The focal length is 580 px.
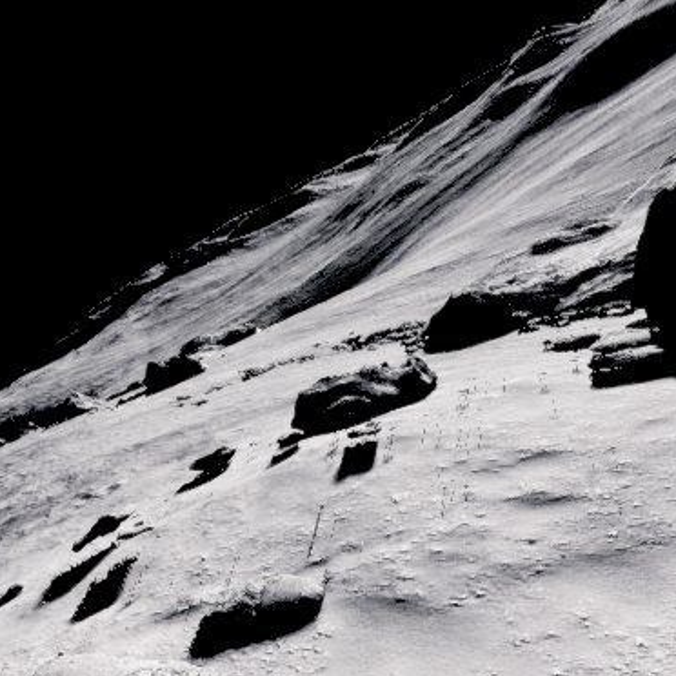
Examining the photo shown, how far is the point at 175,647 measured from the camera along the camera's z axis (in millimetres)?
4813

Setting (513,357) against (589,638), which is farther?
(513,357)

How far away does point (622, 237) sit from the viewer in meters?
30.3

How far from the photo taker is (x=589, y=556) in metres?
4.73

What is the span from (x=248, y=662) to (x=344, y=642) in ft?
2.63

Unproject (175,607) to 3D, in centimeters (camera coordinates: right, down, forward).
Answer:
(-175, 291, 585)

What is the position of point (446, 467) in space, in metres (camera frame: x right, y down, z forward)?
(1.30, 1.62, 7.13)

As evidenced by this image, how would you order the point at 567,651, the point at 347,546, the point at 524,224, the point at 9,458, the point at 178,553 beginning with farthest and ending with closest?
the point at 524,224, the point at 9,458, the point at 178,553, the point at 347,546, the point at 567,651

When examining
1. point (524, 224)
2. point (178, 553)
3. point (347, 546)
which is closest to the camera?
point (347, 546)

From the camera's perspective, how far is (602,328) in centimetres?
1705

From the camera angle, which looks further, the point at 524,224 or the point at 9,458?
the point at 524,224

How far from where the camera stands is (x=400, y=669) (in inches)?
155

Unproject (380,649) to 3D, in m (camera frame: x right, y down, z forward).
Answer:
(0.31, 2.34, 4.18)

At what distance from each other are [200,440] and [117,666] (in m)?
15.6

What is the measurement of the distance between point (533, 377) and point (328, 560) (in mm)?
6008

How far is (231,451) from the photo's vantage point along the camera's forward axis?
39.4 ft

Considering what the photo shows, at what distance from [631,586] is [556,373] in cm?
637

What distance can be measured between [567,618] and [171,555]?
17.2 ft

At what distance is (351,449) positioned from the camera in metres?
8.66

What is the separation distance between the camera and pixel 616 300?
2132 cm

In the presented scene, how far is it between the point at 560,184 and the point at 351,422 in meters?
65.6

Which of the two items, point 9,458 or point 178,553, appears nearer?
point 178,553

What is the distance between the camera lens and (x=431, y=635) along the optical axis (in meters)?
4.21
